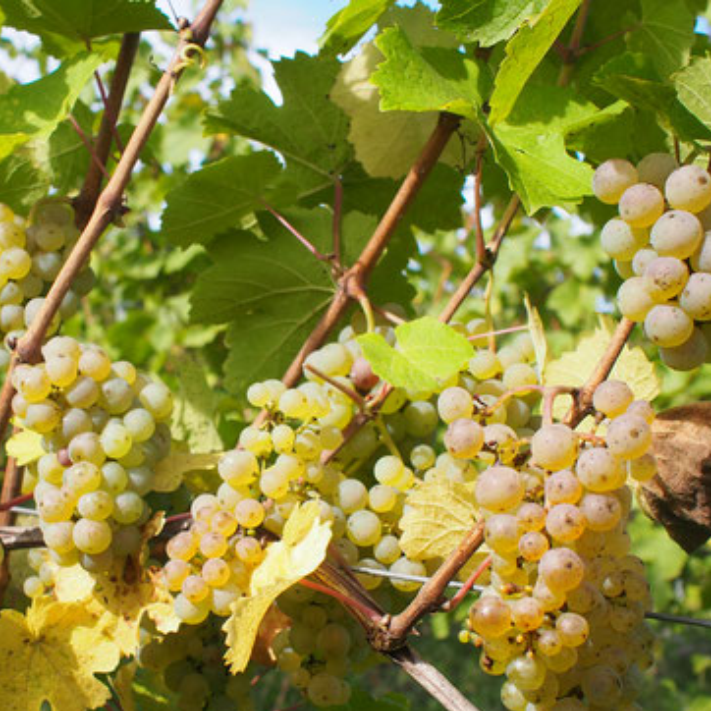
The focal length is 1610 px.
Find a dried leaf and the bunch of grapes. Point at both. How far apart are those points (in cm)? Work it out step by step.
Dried leaf: pixel (694, 470), depth: about 51.9 cm
Bunch of grapes: pixel (574, 605), depth: about 52.5 cm
Offset in the image plane: about 5.8 cm
Depth offset = 52.5 - 51.9 = 0.6 cm
Straight-line distance = sqrt(offset in the image plane^2 + depth offset^2) = sqrt(5.8^2 + 0.6^2) = 5.8 cm
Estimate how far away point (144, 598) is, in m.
0.608
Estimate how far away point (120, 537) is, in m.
0.596
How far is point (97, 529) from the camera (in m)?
0.579
